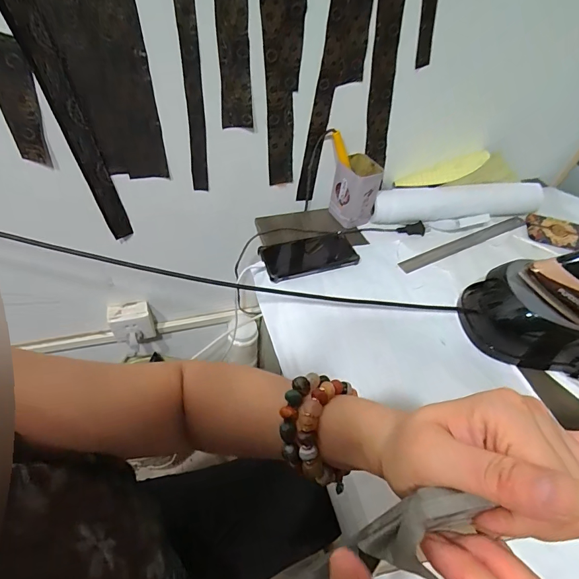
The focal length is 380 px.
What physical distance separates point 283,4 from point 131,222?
1.399 feet

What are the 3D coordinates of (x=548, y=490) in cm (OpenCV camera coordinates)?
(9.7, 7.5, 14.3)

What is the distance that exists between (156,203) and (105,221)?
97 millimetres

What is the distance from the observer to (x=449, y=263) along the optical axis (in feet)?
2.303

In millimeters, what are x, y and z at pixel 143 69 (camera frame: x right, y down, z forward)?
(-202, -304, 529)

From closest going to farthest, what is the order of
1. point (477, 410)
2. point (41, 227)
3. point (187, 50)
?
point (477, 410)
point (187, 50)
point (41, 227)

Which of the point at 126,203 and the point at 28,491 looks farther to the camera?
the point at 126,203

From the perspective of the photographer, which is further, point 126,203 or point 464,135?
point 464,135

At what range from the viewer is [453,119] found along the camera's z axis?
2.381 ft

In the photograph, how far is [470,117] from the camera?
0.730 m

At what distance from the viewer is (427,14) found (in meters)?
0.572

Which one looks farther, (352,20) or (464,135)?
(464,135)

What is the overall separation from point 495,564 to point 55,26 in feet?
2.144

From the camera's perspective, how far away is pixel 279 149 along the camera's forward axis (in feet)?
2.203

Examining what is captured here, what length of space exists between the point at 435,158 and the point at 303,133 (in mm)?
299

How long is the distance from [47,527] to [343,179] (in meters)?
0.620

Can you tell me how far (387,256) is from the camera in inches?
27.17

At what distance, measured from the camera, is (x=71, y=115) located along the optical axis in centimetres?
54.0

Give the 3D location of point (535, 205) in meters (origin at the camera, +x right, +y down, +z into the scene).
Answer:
(0.499, -0.170, 0.777)

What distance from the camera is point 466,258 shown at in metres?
0.710

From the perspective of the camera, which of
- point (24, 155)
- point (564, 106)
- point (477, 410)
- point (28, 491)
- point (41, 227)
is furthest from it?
point (564, 106)

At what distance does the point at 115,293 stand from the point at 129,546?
25.49 inches

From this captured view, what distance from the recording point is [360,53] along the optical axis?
0.587 meters
